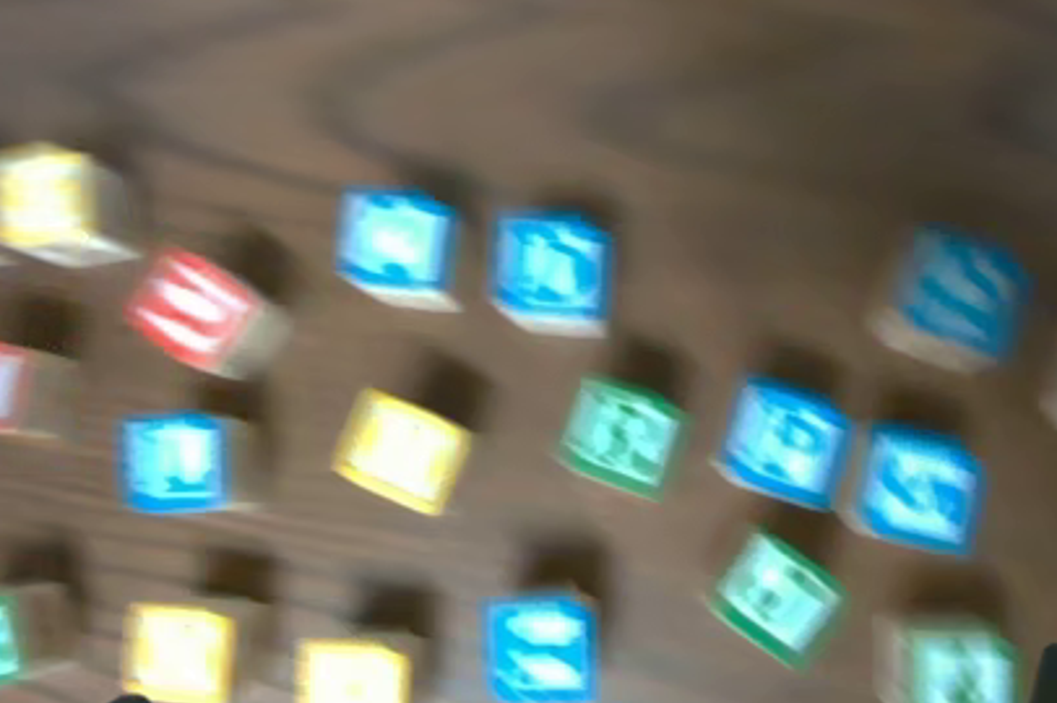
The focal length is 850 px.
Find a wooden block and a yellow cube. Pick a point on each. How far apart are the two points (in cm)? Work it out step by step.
Wooden block: at (201, 313), depth ≈ 28.1 cm
Yellow cube: at (404, 449), depth ≈ 27.3 cm
Difference in the image plane ≈ 8.3 cm
Depth difference = 28.1 − 27.3 = 0.8 cm
Total distance = √(difference in the image plane² + depth difference²) = √(8.3² + 0.8²) = 8.3 cm
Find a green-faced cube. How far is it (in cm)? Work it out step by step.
Position in the image: (779, 597)
Edge pixels: (752, 639), (808, 560)
Size in pixels = √((808 − 752)² + (639 − 560)²) = 97 px
Physical size ≈ 3.0 cm
Distance from the camera = focal length × physical size ÷ size in pixels = 850 × 3.0 ÷ 97 = 26.3 cm
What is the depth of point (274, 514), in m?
0.305
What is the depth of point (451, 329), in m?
0.305
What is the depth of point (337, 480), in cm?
30.4
